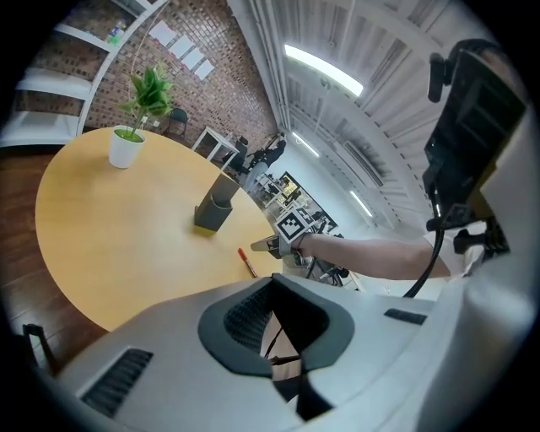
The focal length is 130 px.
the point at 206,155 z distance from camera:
2761mm
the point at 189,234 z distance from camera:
311mm
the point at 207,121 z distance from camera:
2023mm
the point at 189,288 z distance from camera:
211mm
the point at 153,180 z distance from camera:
318mm
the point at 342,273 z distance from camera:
2740mm
